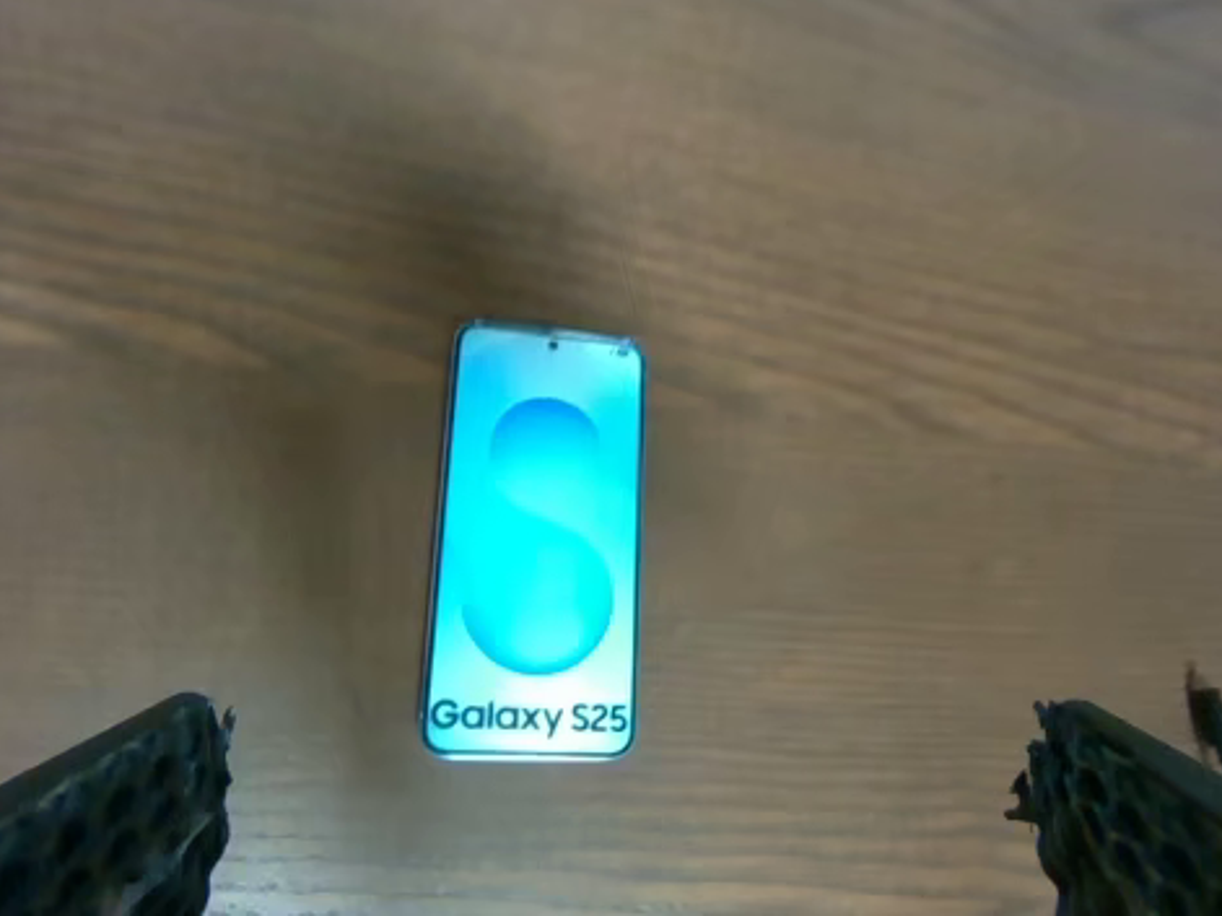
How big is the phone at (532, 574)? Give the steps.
Actual span ≈ 14.7 cm
Opposite edges: (528, 758), (538, 327)
Apparent span = √((538 - 528)² + (758 - 327)²) = 431 px
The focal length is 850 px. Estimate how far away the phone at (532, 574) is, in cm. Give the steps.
Distance from the camera = focal length · actual span / apparent span = 850 · 14.7 / 431 = 29.0 cm
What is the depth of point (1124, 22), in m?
0.457
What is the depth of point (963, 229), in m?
0.385
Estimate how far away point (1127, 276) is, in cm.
40.8
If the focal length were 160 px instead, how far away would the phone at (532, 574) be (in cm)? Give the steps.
Distance from the camera = focal length · actual span / apparent span = 160 · 14.7 / 431 = 5.5 cm
